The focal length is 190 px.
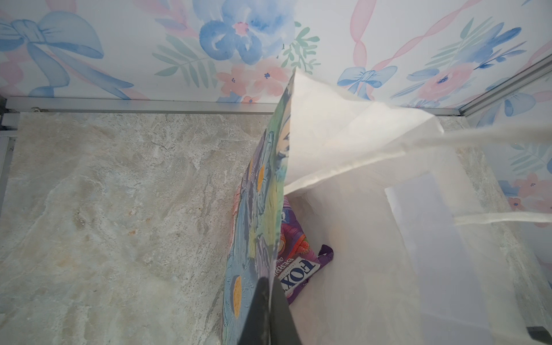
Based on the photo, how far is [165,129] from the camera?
35.3 centimetres

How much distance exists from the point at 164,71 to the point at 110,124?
124 mm

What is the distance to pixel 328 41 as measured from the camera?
34.6 cm

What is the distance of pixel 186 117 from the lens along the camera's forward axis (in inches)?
14.67

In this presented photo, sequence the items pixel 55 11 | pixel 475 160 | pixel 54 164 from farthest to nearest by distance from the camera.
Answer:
1. pixel 475 160
2. pixel 54 164
3. pixel 55 11

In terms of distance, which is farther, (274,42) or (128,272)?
(274,42)

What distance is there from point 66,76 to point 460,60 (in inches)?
31.36

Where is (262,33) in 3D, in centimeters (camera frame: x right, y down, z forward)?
(-1.5, -21.4, 30.9)

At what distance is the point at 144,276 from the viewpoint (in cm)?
28.0

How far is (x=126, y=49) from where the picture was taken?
0.29 metres

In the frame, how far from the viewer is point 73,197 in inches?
11.22

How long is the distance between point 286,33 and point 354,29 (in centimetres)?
12.3

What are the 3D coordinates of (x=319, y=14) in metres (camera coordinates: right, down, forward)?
(0.075, -0.237, 0.300)

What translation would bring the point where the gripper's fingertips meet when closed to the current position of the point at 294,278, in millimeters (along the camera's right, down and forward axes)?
(34, 84, 181)

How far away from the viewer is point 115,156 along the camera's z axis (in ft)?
1.04

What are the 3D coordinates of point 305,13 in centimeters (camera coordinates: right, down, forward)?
(5.2, -23.4, 29.5)

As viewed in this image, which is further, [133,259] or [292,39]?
[292,39]

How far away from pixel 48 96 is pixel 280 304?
0.49 m

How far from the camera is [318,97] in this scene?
0.396 feet

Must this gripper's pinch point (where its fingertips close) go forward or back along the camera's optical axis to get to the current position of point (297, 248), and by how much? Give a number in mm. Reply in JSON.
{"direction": "forward", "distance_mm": 162}

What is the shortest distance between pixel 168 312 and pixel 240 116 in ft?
1.10

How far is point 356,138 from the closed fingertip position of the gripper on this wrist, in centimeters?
12.0

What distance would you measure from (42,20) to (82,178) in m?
0.19

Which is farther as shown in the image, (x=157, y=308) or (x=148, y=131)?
(x=148, y=131)

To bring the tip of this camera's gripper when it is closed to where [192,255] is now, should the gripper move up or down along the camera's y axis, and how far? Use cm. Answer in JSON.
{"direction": "down", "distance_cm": 6.4}

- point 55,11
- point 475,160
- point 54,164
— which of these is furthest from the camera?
point 475,160

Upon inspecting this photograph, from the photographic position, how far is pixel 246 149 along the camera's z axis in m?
0.39
